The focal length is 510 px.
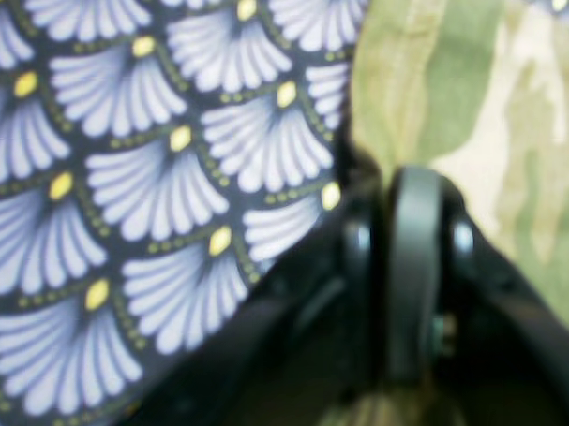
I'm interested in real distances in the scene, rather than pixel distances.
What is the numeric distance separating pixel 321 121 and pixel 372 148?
0.061ft

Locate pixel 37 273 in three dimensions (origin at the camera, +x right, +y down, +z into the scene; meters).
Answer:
(-0.055, 0.014, 0.130)

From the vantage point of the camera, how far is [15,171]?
0.139 meters

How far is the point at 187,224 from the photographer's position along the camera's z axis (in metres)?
0.129

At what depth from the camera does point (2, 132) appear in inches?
5.61

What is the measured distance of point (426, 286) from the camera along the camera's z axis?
0.307 ft

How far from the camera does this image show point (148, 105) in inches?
5.53

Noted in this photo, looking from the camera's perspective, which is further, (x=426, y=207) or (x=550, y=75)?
(x=550, y=75)

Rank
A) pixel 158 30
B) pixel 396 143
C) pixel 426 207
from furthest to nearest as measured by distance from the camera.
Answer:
pixel 158 30 > pixel 396 143 > pixel 426 207

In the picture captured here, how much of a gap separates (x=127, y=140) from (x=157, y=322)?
1.82 inches

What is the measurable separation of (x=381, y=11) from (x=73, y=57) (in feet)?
0.264

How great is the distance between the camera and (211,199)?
13.0 centimetres

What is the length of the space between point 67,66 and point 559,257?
0.435 feet

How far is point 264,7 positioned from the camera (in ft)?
0.481

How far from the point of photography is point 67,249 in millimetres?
131

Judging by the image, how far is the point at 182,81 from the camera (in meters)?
0.142

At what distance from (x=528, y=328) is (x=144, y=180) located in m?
0.098

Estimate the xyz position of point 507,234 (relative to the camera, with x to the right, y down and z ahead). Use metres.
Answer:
(0.052, 0.005, 0.111)

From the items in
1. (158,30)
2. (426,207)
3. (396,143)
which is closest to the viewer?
(426,207)

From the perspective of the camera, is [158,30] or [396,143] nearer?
[396,143]

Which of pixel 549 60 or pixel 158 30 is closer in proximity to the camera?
pixel 549 60

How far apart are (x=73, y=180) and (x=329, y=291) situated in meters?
0.079

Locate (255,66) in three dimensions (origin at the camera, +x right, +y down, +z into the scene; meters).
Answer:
(-0.007, -0.038, 0.141)
